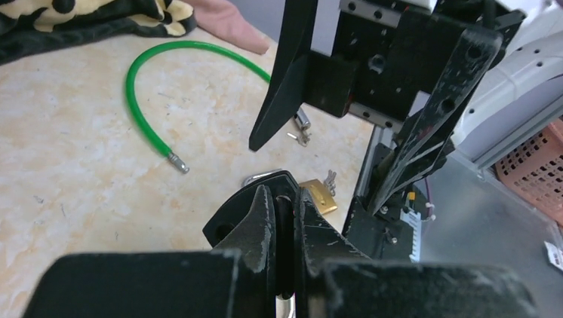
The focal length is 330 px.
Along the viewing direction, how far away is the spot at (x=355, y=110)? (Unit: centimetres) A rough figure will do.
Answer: 27 cm.
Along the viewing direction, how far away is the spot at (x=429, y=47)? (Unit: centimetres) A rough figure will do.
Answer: 21 cm.
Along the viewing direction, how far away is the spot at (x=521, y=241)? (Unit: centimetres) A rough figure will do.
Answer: 68 cm.
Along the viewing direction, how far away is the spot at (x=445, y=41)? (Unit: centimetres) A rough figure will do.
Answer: 20 cm.
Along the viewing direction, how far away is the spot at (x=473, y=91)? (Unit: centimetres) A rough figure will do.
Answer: 20 cm.
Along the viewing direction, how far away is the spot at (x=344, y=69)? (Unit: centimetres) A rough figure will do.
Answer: 25 cm.
